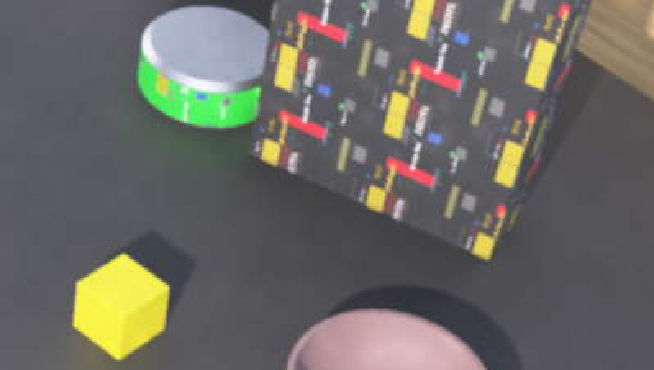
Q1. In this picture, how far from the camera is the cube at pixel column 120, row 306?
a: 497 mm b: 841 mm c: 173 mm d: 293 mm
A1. b

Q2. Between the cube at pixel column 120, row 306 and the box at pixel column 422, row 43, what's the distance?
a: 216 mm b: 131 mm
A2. a

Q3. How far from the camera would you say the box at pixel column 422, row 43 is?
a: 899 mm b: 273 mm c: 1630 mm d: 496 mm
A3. a

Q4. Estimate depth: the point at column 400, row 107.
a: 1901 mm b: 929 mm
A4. b

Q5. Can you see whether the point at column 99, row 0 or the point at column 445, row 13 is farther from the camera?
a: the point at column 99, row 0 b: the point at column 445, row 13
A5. a

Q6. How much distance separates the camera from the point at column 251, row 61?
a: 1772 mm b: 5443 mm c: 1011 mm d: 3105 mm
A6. c

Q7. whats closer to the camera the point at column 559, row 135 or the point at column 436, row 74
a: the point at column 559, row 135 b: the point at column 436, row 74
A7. b

